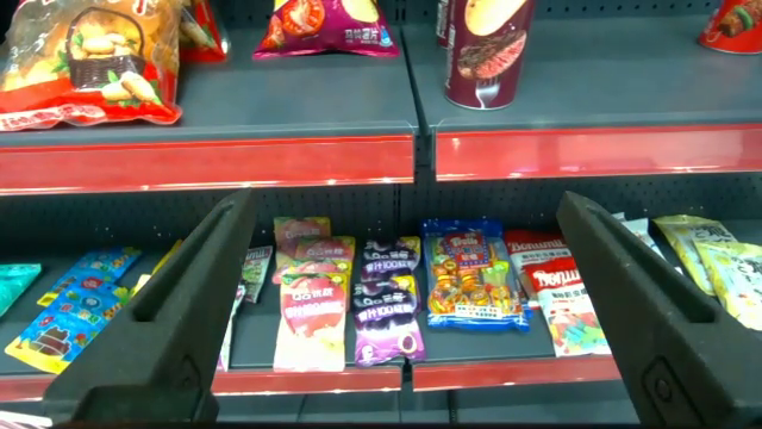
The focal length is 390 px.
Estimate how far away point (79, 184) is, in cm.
33.9
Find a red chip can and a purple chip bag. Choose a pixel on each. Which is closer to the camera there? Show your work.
Red chip can: at (491, 23), depth ≈ 30.5 cm
Purple chip bag: at (316, 25), depth ≈ 43.2 cm
Comparison: 30.5 < 43.2
Closer: red chip can
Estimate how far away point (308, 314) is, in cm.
64.2
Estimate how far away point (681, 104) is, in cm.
34.7
